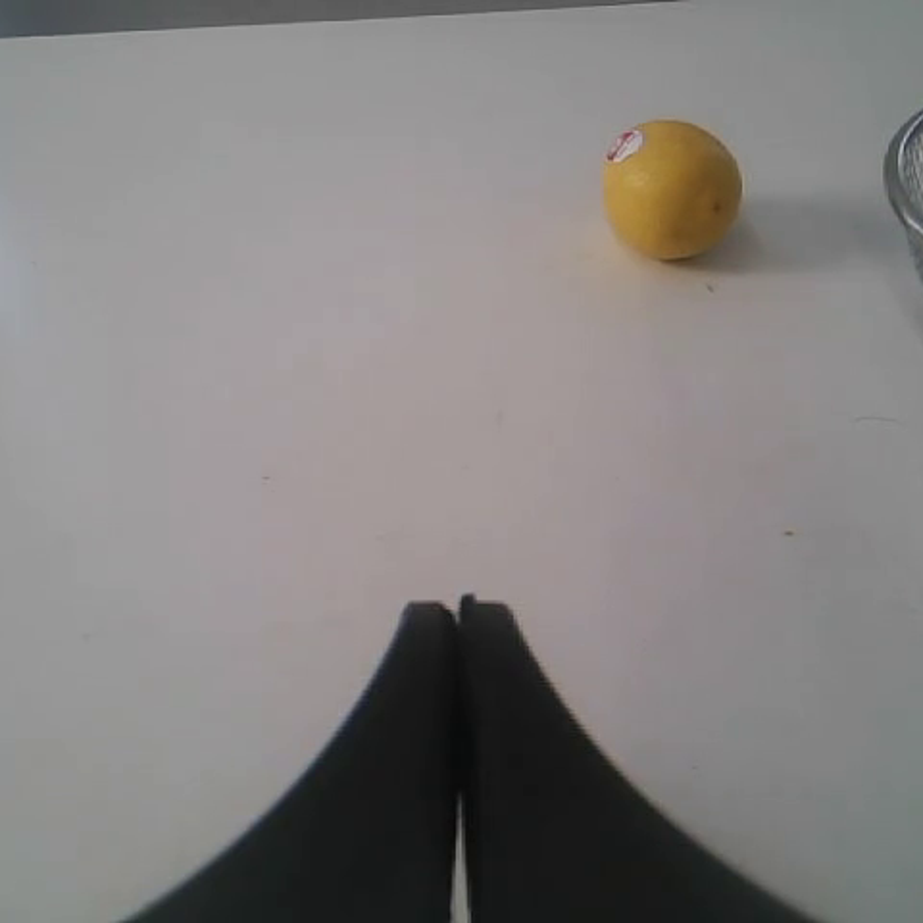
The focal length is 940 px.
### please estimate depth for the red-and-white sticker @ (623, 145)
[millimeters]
399

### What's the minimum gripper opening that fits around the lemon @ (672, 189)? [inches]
2.2

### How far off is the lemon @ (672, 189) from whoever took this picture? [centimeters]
38.2

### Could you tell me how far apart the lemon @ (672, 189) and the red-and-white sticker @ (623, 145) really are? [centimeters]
3.3

